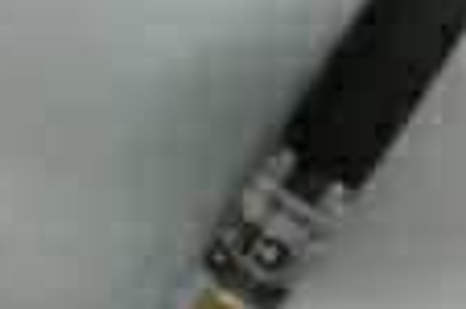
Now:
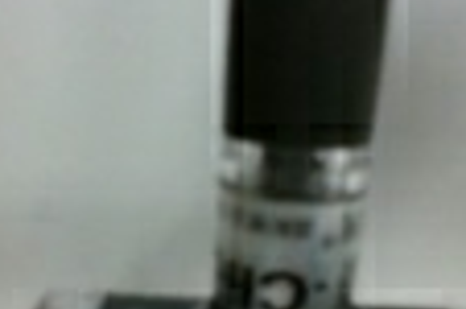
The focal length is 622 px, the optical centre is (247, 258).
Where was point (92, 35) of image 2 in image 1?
out of view
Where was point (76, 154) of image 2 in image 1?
out of view
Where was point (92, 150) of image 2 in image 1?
out of view
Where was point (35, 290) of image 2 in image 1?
out of view
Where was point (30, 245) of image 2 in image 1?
out of view
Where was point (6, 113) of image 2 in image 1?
out of view
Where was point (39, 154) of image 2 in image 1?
out of view
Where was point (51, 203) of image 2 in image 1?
out of view
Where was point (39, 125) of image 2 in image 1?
out of view
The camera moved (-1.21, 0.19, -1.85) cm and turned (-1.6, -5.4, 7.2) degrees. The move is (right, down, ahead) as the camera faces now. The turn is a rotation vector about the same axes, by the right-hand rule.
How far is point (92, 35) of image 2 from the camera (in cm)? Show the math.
In image 1: out of view, so can't triangulate
Depth: about 9.3 cm
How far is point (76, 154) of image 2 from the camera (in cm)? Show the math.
In image 1: out of view, so can't triangulate
Depth: about 10.0 cm
